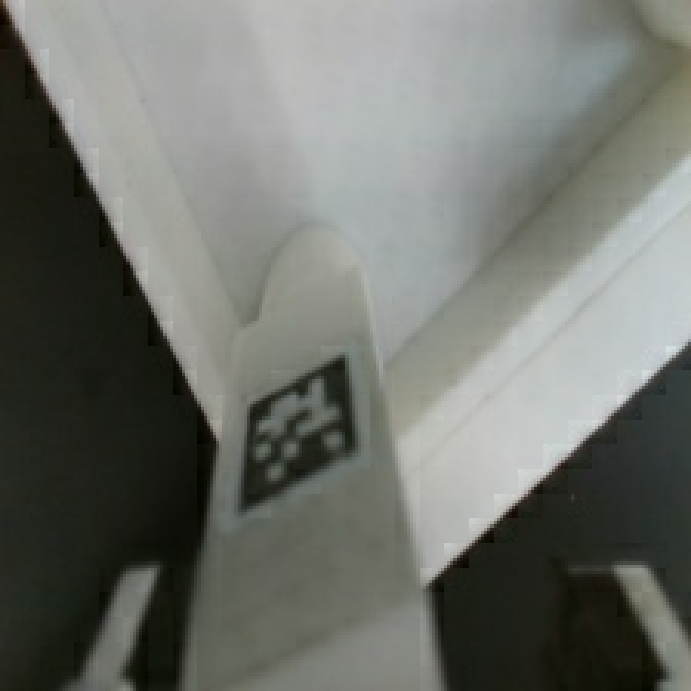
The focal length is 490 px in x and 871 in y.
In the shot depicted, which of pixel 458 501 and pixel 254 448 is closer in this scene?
pixel 254 448

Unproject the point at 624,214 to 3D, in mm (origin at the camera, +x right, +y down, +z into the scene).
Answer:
(66, -17, 118)

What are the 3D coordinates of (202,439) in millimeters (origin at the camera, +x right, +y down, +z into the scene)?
(-47, 18, 154)

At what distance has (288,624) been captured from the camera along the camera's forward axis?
0.219ft

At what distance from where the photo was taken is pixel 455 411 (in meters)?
0.12

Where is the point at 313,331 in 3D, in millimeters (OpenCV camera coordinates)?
(-8, -1, 99)

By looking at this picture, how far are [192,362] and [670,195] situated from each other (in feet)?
0.38

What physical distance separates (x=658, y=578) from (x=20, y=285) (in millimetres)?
219

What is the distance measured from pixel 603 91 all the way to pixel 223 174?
0.10 metres

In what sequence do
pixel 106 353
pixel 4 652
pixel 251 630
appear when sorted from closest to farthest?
pixel 251 630, pixel 106 353, pixel 4 652

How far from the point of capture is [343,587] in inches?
2.62

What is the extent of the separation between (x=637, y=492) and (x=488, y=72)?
0.332 feet

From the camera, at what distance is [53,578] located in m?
0.16

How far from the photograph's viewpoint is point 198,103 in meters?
0.13

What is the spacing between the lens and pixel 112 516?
0.517ft

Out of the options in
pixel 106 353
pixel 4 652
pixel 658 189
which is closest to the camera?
pixel 658 189

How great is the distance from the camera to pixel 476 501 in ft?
0.43

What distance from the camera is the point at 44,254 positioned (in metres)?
0.14

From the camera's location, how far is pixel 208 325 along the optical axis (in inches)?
4.77

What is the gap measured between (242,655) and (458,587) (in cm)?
12.2

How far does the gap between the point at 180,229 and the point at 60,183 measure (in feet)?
0.12

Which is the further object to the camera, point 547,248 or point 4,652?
point 4,652

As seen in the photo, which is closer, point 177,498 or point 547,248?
point 547,248
